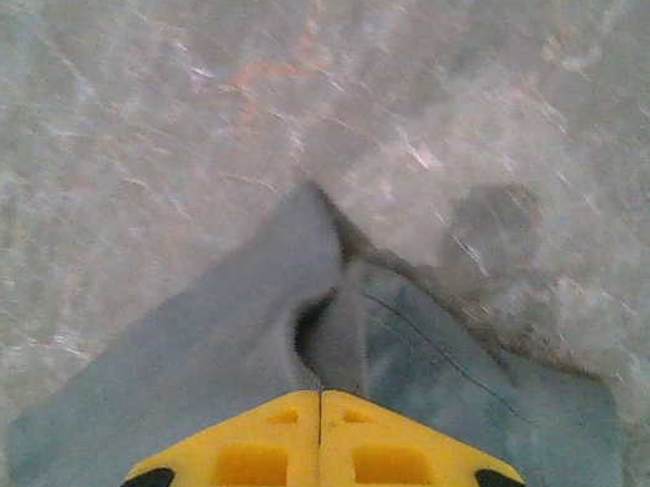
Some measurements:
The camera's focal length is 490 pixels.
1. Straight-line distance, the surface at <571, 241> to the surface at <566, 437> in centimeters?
about 6.5 cm
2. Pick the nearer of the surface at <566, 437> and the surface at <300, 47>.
the surface at <566, 437>
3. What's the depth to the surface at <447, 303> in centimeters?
about 17.9 cm
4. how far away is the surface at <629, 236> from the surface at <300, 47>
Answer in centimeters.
about 13.7 cm
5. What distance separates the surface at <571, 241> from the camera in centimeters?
about 16.5 cm
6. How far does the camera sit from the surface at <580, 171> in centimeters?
about 16.3 cm
